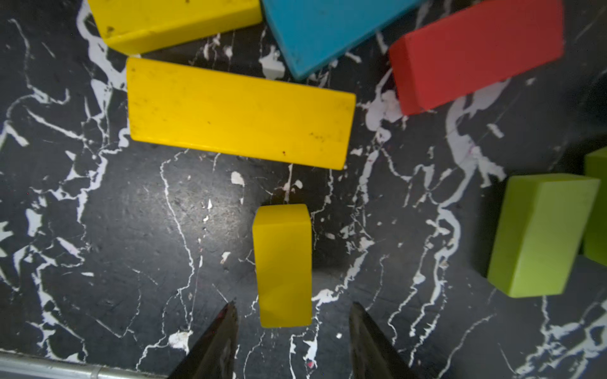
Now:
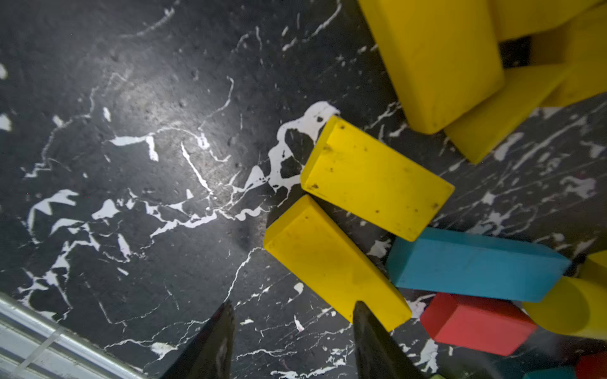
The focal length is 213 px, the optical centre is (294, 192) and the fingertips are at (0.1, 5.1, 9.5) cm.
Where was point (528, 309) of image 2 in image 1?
out of view
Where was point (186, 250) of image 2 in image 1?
[115, 214]
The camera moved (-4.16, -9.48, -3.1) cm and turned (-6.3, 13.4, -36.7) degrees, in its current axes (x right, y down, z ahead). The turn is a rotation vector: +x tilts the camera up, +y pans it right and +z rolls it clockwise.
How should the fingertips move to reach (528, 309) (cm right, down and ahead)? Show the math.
Same point in image 1: out of view, so can't triangulate
Estimated depth: about 13.0 cm
Right of the camera: about 14.4 cm
Down from the camera: about 6.7 cm
From the fingertips = (right, down, depth) - fingertips = (14.4, 6.7, 13.0) - (0.1, 5.1, 9.5) = (14.3, 1.6, 3.5) cm
Is that point where the fingertips would close? no
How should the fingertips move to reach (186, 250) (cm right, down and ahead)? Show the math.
Same point in image 1: (115, 214)
Lens distortion: small
With the camera's turn undone = (115, 214) rotated by (6.3, -13.4, 36.7) degrees = (43, 31)
Parallax in y = 31 - 250 = -219 px
Pixels from centre = 31 - 192 = -161 px
Depth = (focal length * move down - pixels from centre * move ahead) / parallax = (213 * (-9.48) - (-161) * (-3.1)) / (-219) = (-2019.24 - 499.1) / (-219) = -2518.34 / (-219) = 11.5 cm
Right of the camera: about -5.8 cm
Down from the camera: about 2.9 cm
From the fingertips = (right, down, depth) - fingertips = (-5.8, 2.9, 11.5) - (0.1, 5.1, 9.5) = (-5.9, -2.2, 2.0) cm
Is that point where the fingertips would close? no
